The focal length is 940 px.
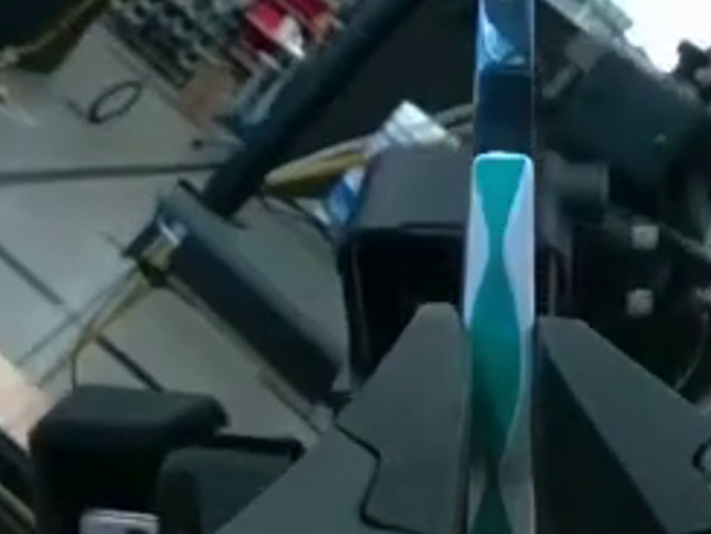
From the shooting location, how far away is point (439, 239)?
0.637 ft

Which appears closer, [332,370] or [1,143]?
[332,370]

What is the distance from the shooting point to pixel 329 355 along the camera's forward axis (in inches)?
37.46

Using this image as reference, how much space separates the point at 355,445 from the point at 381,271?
12.9 cm

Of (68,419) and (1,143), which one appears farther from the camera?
(1,143)

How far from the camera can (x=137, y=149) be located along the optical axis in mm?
4630

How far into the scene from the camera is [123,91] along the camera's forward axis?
5017 mm

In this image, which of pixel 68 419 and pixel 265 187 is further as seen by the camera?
pixel 265 187

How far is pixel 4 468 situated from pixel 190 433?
494mm

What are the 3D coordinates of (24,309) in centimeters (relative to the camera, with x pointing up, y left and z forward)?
(-11.4, 93.5, 274.3)

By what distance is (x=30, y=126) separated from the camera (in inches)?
156.77

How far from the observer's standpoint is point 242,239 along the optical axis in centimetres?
105.9

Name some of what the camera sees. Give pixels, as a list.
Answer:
- fork (488, 1)

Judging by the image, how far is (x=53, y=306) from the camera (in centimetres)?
287.9

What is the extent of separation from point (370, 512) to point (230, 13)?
489.5 cm

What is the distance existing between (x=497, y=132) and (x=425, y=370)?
0.117ft

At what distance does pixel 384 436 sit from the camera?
0.244ft

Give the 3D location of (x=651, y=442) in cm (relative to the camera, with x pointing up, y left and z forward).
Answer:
(-1.4, -2.3, 7.3)
